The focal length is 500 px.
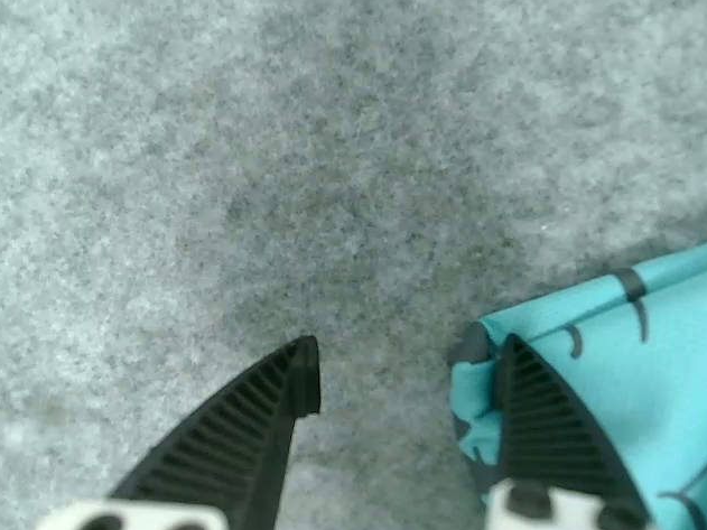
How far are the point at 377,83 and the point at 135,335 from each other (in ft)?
0.270

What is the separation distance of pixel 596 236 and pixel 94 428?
0.129m

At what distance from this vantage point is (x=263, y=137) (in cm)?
11.4

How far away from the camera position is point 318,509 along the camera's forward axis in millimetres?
128

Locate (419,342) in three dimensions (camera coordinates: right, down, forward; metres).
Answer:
(0.016, 0.018, 0.120)

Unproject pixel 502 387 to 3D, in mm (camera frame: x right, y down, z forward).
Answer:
(31, 26, 106)

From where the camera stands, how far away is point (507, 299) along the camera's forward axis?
0.117m

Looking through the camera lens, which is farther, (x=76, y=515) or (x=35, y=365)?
(x=35, y=365)

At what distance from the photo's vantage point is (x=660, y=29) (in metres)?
0.107

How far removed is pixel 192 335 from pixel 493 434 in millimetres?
73

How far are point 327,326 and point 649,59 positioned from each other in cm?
9.1

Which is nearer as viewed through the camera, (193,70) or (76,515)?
(76,515)

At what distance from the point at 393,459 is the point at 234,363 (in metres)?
0.046

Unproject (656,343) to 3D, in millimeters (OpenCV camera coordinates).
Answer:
(63, 16, 107)

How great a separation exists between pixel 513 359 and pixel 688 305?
0.038 metres

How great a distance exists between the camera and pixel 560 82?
0.109 metres

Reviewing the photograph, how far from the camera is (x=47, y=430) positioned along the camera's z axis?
0.128 m

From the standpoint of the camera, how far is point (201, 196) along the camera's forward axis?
0.117 m

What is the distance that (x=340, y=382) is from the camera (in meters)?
0.123

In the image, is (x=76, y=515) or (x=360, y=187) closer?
(x=76, y=515)

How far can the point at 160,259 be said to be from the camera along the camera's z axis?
0.120 meters
